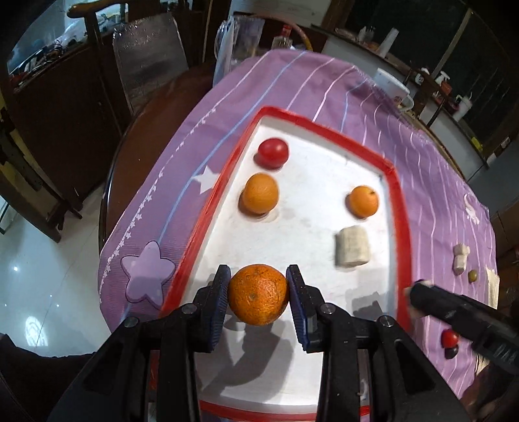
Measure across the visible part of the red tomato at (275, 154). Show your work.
Real span ≈ 3.2 cm
Endpoints: (258, 147), (287, 160)
Span in the image = √((287 - 258)² + (160 - 147)²) = 32 px
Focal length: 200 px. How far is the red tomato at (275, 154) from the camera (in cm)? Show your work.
Distance = focal length × real span / span in the image = 200 × 3.2 / 32 = 20.0 cm
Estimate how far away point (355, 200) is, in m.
0.19
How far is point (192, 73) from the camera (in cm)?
35.0
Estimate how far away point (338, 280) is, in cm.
16.7
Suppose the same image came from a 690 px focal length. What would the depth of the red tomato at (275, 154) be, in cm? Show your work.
Distance = focal length × real span / span in the image = 690 × 3.2 / 32 = 69.0 cm
